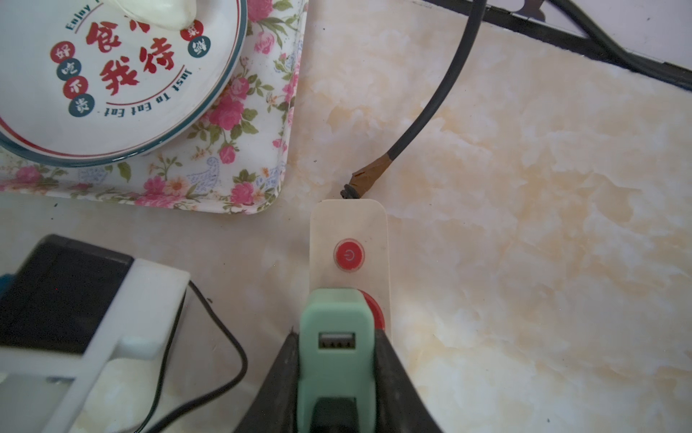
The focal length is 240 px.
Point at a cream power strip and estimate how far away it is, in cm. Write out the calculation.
Location: (348, 221)
Endpoints: (309, 270), (389, 267)
Apparent size = sqrt((389 - 309)**2 + (270 - 267)**2) = 80 px
True size ~ 4.6 cm
Depth = focal length * true size / apparent size = 240 * 4.6 / 80 = 13.8 cm
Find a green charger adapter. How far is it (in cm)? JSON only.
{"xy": [337, 359], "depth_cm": 8.1}
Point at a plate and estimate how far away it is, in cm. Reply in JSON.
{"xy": [195, 112], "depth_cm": 15.9}
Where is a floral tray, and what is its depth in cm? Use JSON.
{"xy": [240, 179], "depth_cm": 17.6}
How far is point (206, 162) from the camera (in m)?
0.178
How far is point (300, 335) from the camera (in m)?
0.083
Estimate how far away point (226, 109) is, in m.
0.185
